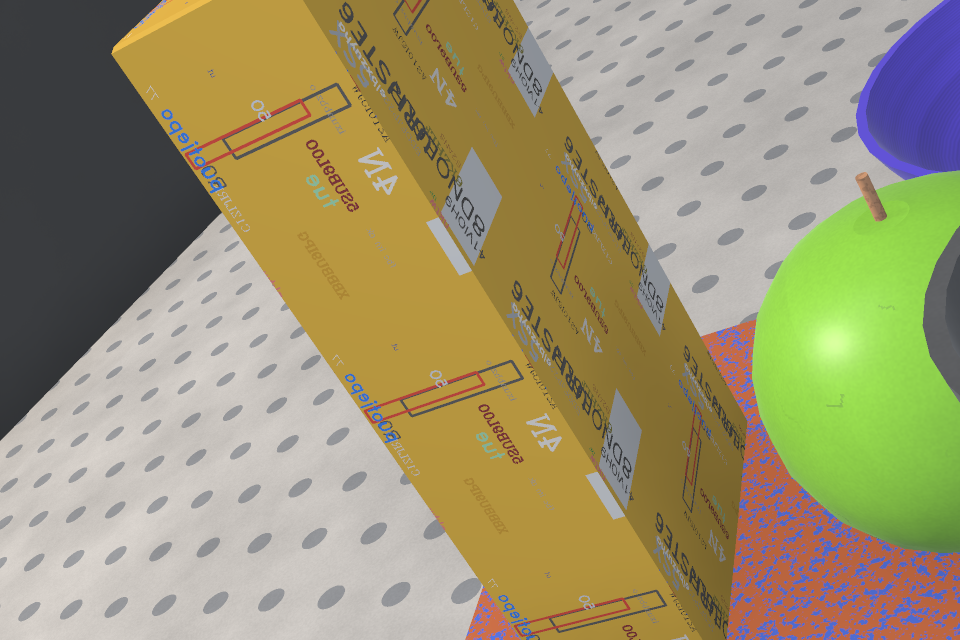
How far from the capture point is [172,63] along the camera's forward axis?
9.98 inches

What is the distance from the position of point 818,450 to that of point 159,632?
25.7cm

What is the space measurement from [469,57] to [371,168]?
0.166 ft

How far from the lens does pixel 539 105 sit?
1.057 feet

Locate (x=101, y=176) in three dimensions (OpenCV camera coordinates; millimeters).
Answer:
(-204, -77, 768)

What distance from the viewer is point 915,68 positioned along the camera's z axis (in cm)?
43.5

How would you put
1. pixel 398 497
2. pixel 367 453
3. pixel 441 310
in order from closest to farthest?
pixel 441 310 < pixel 398 497 < pixel 367 453

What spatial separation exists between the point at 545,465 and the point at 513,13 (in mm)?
107

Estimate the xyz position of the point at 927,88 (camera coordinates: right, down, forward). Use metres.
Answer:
(0.136, -0.070, 0.433)

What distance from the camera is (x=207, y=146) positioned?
0.859ft

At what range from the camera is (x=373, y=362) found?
0.282 metres

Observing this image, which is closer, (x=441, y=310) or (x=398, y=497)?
(x=441, y=310)

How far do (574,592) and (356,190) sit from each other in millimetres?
103

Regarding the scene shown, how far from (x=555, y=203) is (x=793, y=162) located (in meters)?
0.210

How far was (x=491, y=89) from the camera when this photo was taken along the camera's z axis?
11.84 inches

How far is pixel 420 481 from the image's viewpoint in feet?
0.973

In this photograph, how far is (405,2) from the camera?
0.277 meters

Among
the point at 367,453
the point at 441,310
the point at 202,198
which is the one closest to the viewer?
the point at 441,310

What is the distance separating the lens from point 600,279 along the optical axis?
321 mm

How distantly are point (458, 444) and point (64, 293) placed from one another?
499mm

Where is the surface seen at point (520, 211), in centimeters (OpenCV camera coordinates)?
(0.8, -2.2, 29.3)

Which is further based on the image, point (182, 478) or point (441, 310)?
point (182, 478)

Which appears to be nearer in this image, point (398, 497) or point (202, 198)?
point (398, 497)
